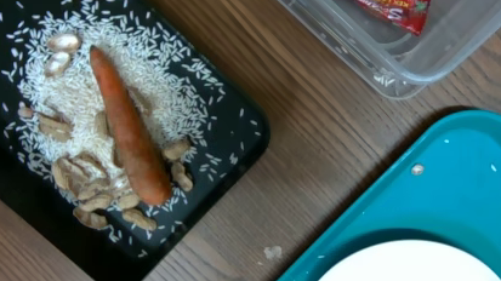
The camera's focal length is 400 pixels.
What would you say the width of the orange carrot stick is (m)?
0.022 m
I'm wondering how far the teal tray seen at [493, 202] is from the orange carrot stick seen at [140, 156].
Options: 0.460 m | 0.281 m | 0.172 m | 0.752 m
0.281 m
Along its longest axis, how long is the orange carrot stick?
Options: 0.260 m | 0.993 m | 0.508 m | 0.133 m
0.133 m
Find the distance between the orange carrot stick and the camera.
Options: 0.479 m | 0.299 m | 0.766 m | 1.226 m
0.299 m
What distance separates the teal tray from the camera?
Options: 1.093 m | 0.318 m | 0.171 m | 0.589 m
0.318 m
